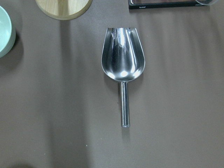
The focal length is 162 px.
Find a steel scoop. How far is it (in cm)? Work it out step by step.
Location: (123, 62)
Edges: (123, 28), (123, 127)
Apparent size = 127 - 28 = 99 px
Real size: about 23.1 cm
Distance from the camera = focal length * real size / apparent size = 162 * 23.1 / 99 = 37.8 cm
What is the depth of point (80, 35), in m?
0.404
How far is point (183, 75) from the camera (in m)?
0.400
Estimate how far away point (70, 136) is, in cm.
37.7
